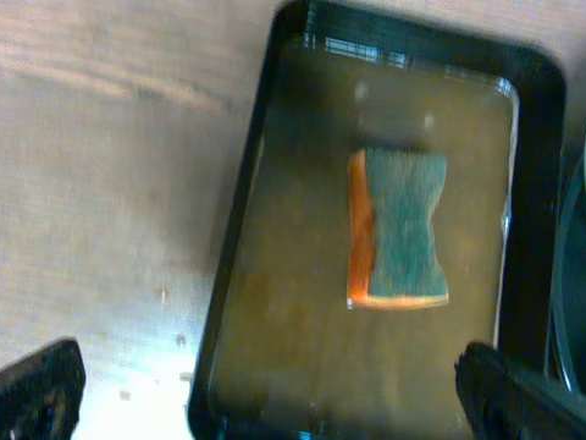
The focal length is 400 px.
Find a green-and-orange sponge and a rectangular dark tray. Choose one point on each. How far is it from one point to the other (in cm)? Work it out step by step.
Green-and-orange sponge: at (398, 227), depth ≈ 23.1 cm
Rectangular dark tray: at (244, 245), depth ≈ 25.1 cm
Gap in the image plane ≈ 9.2 cm
Depth gap = 25.1 − 23.1 = 2.0 cm
Distance = √(gap in the image plane² + depth gap²) = √(9.2² + 2.0²) = 9.4 cm
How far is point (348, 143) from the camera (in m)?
0.27
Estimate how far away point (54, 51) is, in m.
0.26
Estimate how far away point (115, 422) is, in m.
0.23
